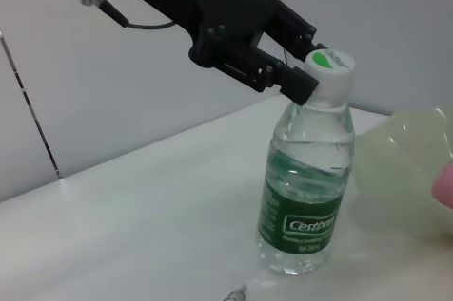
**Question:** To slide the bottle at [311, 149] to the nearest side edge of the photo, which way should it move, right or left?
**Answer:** Right

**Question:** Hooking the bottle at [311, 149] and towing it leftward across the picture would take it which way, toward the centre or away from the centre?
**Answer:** Toward the centre

